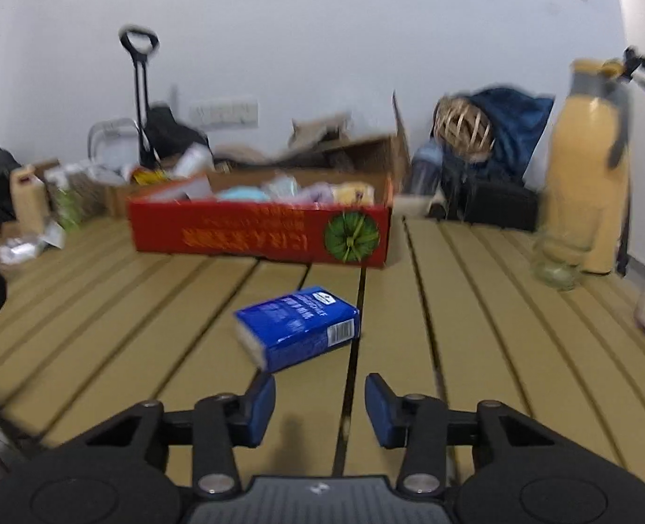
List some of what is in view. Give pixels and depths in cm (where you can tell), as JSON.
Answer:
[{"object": "drinking glass", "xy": [559, 256]}, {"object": "blue tissue pack", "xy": [299, 327], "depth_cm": 22.0}, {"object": "slatted tan table", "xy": [484, 336], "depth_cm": 25.7}, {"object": "yellow jug", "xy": [588, 181], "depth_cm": 35.7}, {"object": "red cardboard box", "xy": [259, 235], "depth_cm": 37.7}]

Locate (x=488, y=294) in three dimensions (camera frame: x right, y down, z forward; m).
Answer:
(0.169, 0.030, 0.326)

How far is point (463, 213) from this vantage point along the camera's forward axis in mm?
577

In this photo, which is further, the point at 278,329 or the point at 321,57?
the point at 321,57

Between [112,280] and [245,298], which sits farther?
[112,280]

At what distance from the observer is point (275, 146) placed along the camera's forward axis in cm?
113.8

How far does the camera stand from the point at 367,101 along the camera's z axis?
1.038 m

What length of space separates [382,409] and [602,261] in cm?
47.6

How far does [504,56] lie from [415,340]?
3.709 ft

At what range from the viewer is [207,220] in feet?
1.244

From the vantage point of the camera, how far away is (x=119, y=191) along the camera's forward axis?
0.593 metres

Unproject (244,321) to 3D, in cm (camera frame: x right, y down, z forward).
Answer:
(-5.3, 4.0, 23.1)

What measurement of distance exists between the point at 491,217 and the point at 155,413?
0.630m

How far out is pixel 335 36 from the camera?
966 millimetres

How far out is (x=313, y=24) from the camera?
95.7 cm

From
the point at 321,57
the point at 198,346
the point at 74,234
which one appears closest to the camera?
the point at 198,346

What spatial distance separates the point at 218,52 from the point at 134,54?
1.042 ft

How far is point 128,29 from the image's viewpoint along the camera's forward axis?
0.737 m
